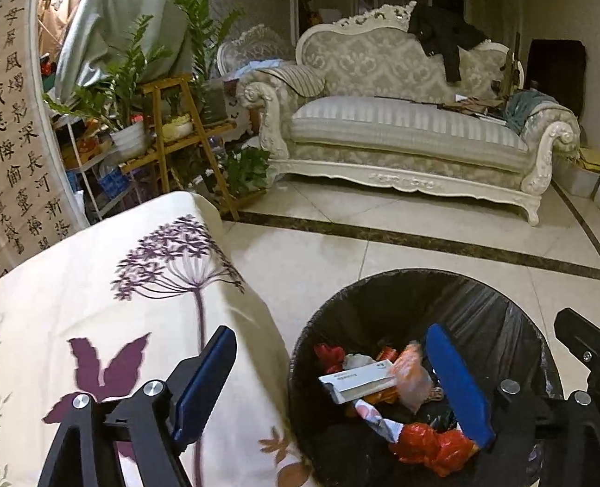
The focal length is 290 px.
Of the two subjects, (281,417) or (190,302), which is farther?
(190,302)

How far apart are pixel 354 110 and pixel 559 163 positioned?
1.965 metres

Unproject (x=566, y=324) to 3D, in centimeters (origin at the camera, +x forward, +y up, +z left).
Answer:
(9.7, -4.2, -14.1)

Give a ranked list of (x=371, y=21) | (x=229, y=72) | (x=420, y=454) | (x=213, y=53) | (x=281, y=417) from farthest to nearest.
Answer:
1. (x=229, y=72)
2. (x=371, y=21)
3. (x=213, y=53)
4. (x=420, y=454)
5. (x=281, y=417)

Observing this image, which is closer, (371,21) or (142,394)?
(142,394)

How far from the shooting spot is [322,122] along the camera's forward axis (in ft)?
4.376

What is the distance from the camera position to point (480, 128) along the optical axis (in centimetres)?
110.1

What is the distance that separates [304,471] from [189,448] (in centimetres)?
6.6

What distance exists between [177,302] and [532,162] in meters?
1.603

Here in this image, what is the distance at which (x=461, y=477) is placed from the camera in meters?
0.164

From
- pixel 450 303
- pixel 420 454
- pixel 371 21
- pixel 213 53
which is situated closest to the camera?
pixel 420 454

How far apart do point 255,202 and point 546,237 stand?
5.441 ft

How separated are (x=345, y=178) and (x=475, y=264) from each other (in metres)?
0.809

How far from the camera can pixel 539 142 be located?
98.9 cm

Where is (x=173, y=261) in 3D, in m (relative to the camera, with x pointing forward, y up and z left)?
(0.249, -0.016, 0.120)

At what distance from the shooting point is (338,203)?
1.482 m

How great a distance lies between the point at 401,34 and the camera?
1.450 metres

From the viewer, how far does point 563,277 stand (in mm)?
899

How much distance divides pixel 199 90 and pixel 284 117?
20.17 inches

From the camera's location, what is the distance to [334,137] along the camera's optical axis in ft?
4.448

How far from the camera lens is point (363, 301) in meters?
0.312

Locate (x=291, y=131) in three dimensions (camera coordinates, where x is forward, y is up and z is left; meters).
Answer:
(1.435, 0.597, 0.056)

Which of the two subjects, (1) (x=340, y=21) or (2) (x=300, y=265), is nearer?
(2) (x=300, y=265)
